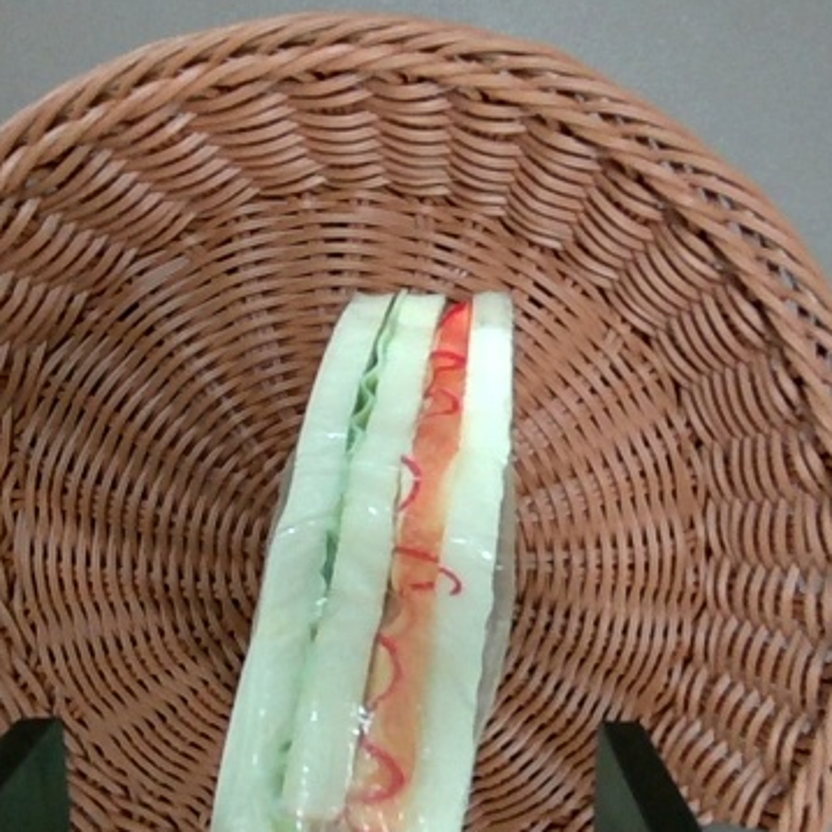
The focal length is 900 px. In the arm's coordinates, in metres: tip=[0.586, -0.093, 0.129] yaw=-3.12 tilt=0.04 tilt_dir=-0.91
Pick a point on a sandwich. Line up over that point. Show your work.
Sandwich: pixel (378, 619)
Going straight down, the gripper lands at: (342, 713)
Offset right in the picture ~ 0.006 m
Offset up in the picture ~ 0.015 m
Picture right, in the arm's axes = (cos(yaw), sin(yaw)) = (cos(-3.12), sin(-3.12)) = (-1.000, -0.022)
Picture up, in the arm's axes = (-sin(yaw), cos(yaw)) = (0.022, -1.000)
Move = offset right * picture right + offset up * picture up = 0.006 * (-1.000, -0.022) + 0.015 * (0.022, -1.000) = (-0.006, -0.015) m
Target = tip + move = (0.586, -0.093) + (-0.006, -0.015) = (0.580, -0.108) m
Length of the move = sqrt((-0.006)**2 + (-0.015)**2) = 0.016 m
Already lined up (within 0.02 m)? 0.016 < 0.02, so yes
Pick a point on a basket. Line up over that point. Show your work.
Basket: pixel (77, 341)
Going straight down, the gripper lands at: (342, 713)
Offset right in the picture ~ -0.089 m
Offset up in the picture ~ 0.070 m
Picture right, in the arm's axes = (cos(yaw), sin(yaw)) = (cos(-3.12), sin(-3.12)) = (-1.000, -0.022)
Picture up, in the arm's axes = (-sin(yaw), cos(yaw)) = (0.022, -1.000)
Move = offset right * picture right + offset up * picture up = -0.089 * (-1.000, -0.022) + 0.070 * (0.022, -1.000) = (0.091, -0.068) m
Target = tip + move = (0.586, -0.093) + (0.091, -0.068) = (0.677, -0.161) m
Length of the move = sqrt(0.091**2 + (-0.068)**2) = 0.114 m
Already lined up (within 0.02 m)? 0.114 >= 0.02, so no
